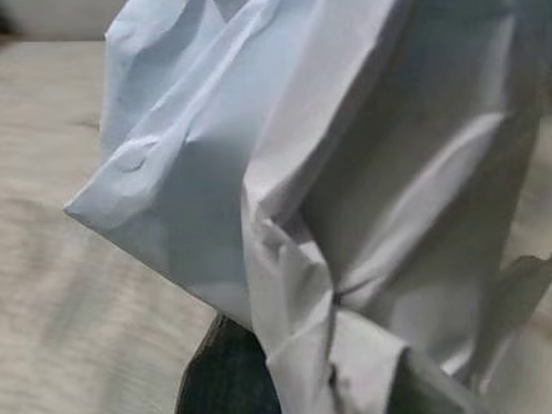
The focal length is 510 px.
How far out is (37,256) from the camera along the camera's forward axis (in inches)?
20.24

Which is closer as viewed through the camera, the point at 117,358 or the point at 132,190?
the point at 132,190

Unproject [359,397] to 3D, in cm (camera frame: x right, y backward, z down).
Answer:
(1.0, -6.0, 2.3)

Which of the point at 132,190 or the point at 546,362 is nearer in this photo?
the point at 132,190

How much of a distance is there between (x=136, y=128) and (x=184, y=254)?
2.4 cm

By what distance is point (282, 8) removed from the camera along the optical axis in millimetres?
71

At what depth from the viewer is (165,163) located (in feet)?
0.224

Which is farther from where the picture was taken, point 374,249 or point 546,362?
point 546,362

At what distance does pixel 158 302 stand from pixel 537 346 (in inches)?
11.99

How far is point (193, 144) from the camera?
0.067 metres

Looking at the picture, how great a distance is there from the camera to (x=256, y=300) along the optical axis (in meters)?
0.063

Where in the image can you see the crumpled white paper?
(336, 178)

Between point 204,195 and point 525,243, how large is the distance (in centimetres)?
39.2

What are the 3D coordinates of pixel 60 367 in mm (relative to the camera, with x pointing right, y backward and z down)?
(-171, -391, 127)

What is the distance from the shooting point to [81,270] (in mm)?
494

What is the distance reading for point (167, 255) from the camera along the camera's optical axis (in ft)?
0.227

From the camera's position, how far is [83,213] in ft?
0.235

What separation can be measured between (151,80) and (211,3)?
1.6 cm
